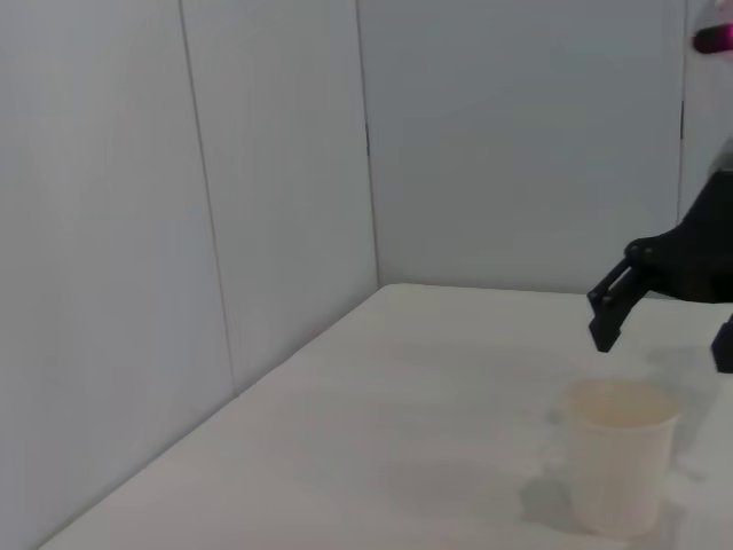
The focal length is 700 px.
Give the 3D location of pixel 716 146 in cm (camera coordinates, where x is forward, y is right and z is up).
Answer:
(79.0, 40.1, 14.8)

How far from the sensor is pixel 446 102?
0.89 metres

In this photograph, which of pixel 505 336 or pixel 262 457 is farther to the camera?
pixel 505 336

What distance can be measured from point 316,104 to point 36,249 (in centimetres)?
42.4

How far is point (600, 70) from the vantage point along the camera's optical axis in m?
0.81

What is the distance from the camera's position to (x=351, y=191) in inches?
35.74

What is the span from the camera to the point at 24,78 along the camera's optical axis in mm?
445

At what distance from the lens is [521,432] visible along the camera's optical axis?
0.58 metres

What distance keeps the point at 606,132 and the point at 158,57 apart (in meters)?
0.53

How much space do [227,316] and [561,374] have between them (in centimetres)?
32.8

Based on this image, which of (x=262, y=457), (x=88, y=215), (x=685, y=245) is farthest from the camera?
(x=262, y=457)

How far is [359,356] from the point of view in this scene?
748 millimetres

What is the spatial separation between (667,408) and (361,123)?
594 mm

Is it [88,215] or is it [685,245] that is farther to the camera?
[88,215]

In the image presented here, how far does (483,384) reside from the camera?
2.195 feet

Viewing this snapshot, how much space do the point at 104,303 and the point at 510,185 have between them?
554 millimetres

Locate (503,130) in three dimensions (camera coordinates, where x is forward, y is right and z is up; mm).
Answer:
(877, 181, 185)

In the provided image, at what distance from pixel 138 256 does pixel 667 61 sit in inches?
24.00

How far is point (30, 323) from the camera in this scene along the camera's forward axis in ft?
1.50

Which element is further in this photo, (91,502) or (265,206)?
(265,206)

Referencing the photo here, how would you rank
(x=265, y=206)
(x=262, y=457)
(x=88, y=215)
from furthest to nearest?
(x=265, y=206), (x=262, y=457), (x=88, y=215)

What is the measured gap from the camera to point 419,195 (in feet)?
3.10

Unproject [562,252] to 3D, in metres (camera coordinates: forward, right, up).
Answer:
(0.899, 0.262, 0.032)
